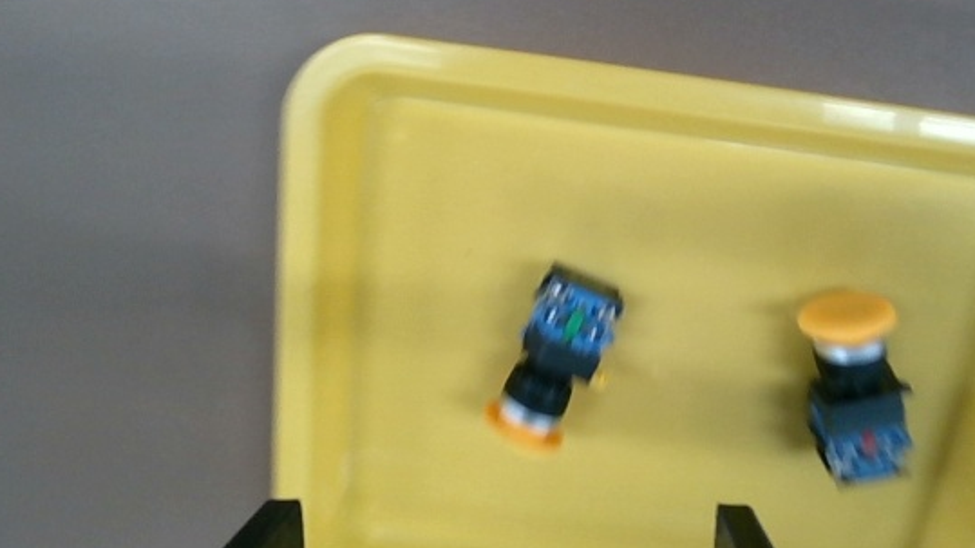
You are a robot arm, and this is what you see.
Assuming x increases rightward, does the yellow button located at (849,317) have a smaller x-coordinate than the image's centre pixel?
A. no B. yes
A.
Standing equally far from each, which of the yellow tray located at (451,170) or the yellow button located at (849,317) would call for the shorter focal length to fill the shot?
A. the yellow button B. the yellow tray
B.
